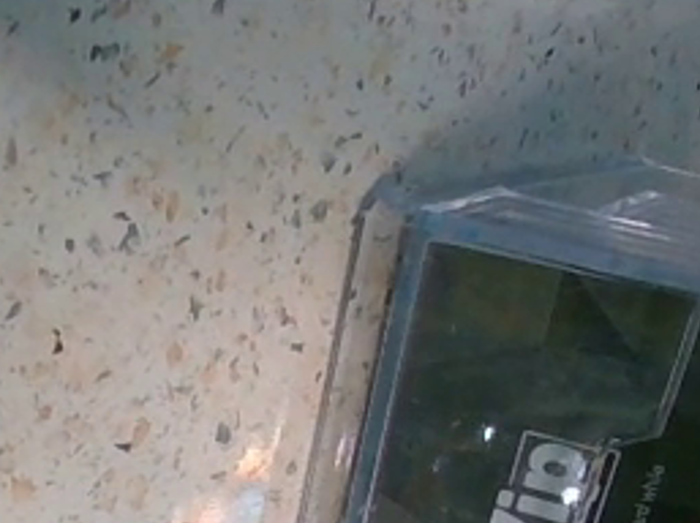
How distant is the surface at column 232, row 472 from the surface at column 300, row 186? 0.044 metres
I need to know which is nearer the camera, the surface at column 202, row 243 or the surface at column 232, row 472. the surface at column 202, row 243
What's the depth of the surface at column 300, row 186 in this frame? 0.151 metres
